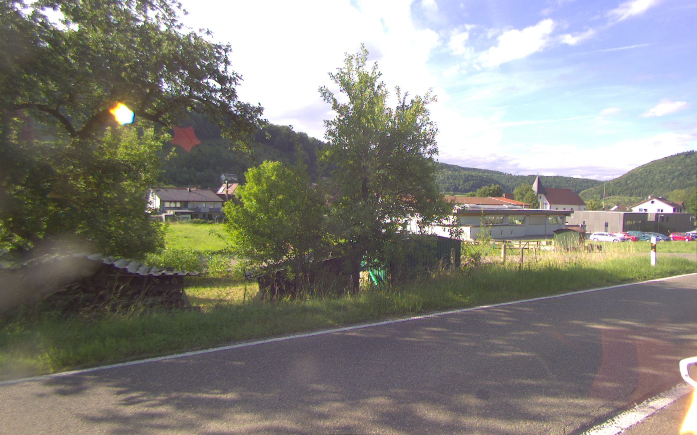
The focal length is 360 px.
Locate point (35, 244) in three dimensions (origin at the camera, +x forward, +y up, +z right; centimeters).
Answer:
(792, -51, -701)

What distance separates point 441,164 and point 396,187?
1.29 meters

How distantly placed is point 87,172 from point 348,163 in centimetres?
493

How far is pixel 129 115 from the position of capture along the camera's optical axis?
29.9 ft

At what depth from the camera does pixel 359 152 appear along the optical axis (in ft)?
25.1

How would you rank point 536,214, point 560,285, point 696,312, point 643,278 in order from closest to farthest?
point 696,312, point 560,285, point 643,278, point 536,214

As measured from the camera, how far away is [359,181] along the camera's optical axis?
775 centimetres

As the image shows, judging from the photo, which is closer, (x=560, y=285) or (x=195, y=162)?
(x=560, y=285)

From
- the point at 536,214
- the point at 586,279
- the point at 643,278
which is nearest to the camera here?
the point at 586,279

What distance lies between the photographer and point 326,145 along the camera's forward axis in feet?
28.1

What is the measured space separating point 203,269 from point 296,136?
965 centimetres

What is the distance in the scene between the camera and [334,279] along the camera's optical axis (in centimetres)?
812

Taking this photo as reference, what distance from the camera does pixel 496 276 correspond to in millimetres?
7857

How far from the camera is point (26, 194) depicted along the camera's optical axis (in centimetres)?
630

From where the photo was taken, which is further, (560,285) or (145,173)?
(145,173)

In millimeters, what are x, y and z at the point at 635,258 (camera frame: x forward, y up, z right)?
(11831, -1223, 9405)

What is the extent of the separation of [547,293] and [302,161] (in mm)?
6099

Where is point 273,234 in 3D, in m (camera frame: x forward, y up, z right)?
(7.44, -0.28, -1.62)

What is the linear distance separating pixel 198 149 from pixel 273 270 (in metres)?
3.63

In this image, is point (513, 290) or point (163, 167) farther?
point (163, 167)

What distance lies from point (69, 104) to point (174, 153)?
11.5 ft

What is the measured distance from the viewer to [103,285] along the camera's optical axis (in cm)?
646

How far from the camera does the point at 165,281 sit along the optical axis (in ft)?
22.1
